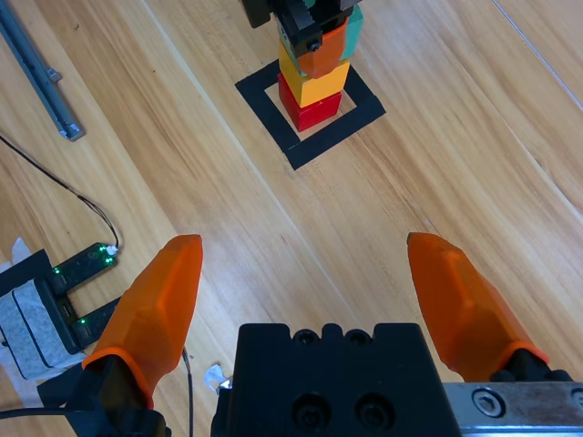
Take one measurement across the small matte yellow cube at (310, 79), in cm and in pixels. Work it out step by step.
True size ≈ 5.1 cm
Edges: (281, 72), (343, 88)
Size in the image = √((343 − 281)² + (88 − 72)²) = 64 px
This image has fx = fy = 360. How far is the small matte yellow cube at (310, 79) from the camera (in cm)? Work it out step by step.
Depth = focal length × true size / size in the image = 360 × 5.1 / 64 = 28.7 cm
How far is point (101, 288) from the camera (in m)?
0.313
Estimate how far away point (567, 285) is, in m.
0.310
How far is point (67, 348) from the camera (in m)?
0.288
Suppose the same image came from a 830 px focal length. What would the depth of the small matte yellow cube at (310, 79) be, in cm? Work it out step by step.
Depth = focal length × true size / size in the image = 830 × 5.1 / 64 = 66.1 cm
